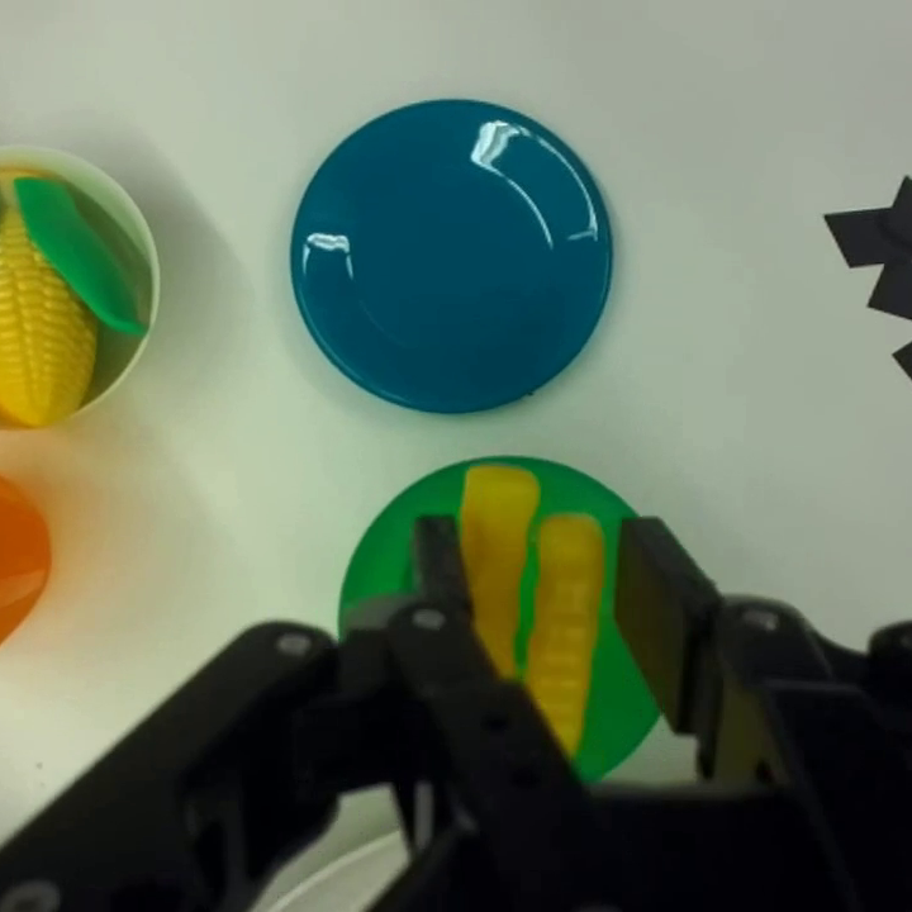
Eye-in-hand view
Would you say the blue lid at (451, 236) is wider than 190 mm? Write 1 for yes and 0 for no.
0
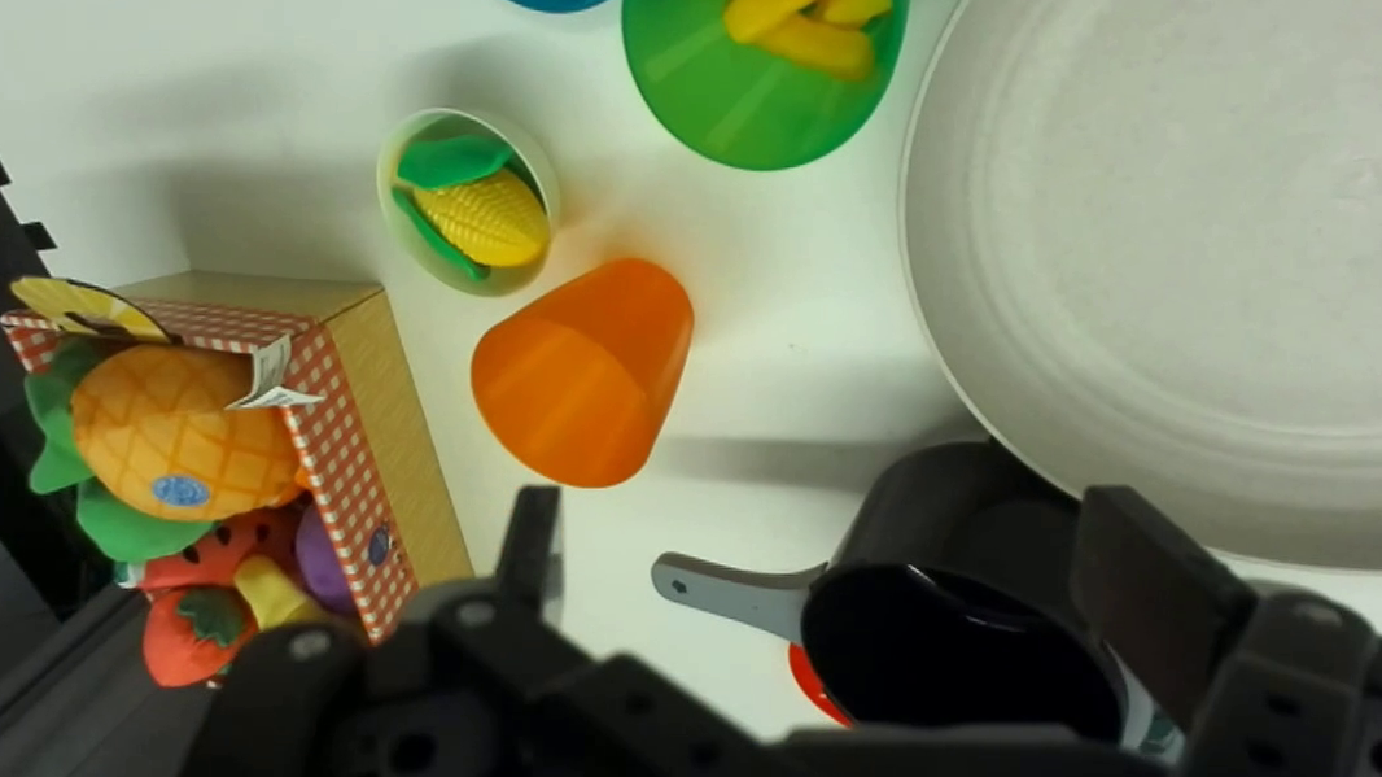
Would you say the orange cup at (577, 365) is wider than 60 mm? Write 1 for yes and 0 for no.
1
